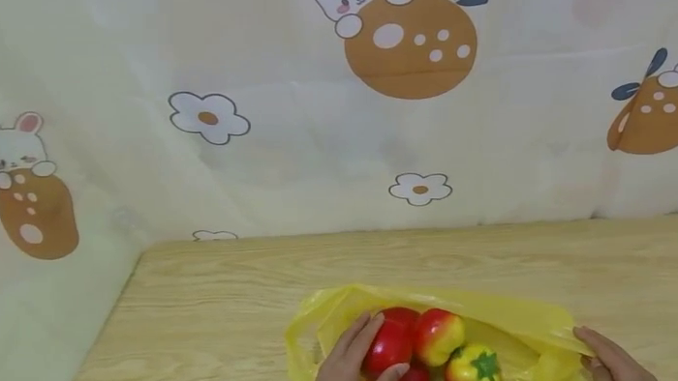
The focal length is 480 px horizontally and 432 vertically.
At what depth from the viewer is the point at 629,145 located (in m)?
0.61

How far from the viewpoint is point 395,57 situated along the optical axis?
0.50m

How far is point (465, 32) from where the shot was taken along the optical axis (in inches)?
18.31

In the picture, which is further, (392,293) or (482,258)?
(482,258)

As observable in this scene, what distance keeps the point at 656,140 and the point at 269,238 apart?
0.63 m

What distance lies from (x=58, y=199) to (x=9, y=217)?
6.8cm

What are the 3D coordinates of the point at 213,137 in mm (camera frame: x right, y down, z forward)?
(-150, -71, 618)

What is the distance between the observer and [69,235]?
2.320 ft

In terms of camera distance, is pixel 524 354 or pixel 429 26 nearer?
pixel 429 26

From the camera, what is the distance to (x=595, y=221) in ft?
2.40

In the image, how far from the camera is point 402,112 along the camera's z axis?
56.4 cm

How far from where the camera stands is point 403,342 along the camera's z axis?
53.7 cm

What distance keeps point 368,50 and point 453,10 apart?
0.312 feet

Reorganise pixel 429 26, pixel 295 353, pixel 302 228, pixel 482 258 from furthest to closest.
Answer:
pixel 302 228, pixel 482 258, pixel 295 353, pixel 429 26

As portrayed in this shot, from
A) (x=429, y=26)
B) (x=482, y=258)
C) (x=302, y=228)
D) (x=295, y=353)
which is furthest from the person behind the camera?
(x=302, y=228)

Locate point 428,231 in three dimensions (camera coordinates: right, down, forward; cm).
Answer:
(15.3, 7.9, 80.8)

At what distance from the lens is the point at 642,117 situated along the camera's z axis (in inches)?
22.32

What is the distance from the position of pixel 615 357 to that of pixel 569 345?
6.1 cm

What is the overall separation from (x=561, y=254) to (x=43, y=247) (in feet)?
2.35

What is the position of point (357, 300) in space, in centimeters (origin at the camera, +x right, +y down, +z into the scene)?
(2.4, 15.6, 60.4)

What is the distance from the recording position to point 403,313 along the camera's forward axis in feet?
1.85

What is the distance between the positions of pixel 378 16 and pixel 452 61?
0.09 m
